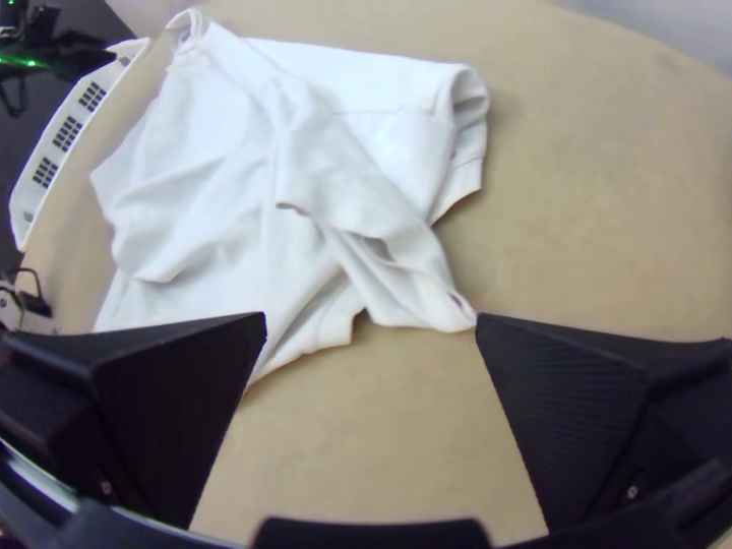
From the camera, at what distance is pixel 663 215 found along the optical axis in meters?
0.193

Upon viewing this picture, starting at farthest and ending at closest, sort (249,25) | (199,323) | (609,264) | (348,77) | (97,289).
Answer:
(249,25)
(97,289)
(348,77)
(609,264)
(199,323)

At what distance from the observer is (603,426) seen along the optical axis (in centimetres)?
5.0

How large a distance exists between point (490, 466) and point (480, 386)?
2.18 inches

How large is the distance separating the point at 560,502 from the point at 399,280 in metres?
0.172

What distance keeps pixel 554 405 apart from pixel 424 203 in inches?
7.15

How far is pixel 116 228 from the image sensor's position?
28.6 cm

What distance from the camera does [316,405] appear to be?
23.4 centimetres

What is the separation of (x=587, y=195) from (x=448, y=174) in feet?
0.356

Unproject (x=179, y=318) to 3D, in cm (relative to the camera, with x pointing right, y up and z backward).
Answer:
(-17.0, -4.4, -28.6)

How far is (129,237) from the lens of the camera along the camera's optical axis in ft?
0.919

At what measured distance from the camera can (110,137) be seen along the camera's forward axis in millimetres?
442

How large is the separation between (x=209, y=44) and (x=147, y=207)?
269 millimetres

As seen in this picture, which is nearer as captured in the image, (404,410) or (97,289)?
(404,410)

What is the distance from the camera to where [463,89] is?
226 millimetres

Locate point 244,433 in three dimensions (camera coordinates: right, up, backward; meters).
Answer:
(-0.094, -0.126, -0.241)

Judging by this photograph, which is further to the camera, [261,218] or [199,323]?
[261,218]

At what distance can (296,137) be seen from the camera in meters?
0.236

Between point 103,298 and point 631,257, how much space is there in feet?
1.713

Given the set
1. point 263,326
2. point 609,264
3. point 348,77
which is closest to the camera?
point 263,326

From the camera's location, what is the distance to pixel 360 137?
25.2cm

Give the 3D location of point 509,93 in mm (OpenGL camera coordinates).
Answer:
(127, 157, -258)

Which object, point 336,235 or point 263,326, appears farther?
point 336,235
